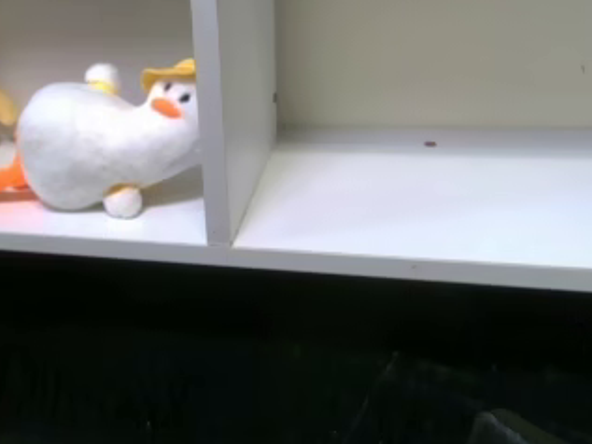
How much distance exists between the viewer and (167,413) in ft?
1.08

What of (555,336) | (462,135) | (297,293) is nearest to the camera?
(555,336)

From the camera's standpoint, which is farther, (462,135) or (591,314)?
(462,135)

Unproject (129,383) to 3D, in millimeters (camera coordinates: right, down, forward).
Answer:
(-98, 96, 350)

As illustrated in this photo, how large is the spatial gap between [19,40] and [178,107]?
218mm

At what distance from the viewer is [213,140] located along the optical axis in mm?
292

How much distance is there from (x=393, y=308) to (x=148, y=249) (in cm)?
17.3

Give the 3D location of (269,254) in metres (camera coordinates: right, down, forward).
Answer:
(-0.015, 0.017, 0.320)

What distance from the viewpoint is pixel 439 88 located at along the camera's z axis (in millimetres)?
471

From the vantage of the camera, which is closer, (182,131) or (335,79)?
(182,131)

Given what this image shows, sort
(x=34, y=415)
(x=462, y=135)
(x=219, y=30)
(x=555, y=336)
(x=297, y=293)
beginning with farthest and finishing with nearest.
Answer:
(x=462, y=135)
(x=297, y=293)
(x=555, y=336)
(x=34, y=415)
(x=219, y=30)

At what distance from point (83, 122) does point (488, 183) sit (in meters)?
0.24

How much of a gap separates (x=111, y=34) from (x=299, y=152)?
17.3 cm

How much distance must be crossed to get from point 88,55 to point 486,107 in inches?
11.94

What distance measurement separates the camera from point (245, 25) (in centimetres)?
33.6

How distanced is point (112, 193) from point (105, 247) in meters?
0.04

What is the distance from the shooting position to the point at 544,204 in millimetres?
368

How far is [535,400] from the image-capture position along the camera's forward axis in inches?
13.73

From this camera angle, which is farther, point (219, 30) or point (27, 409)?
point (27, 409)

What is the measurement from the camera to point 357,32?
456 mm

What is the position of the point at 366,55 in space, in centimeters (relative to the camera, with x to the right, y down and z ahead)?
(5.0, -12.3, 46.4)

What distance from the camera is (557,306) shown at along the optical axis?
422mm

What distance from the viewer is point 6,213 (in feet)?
1.16
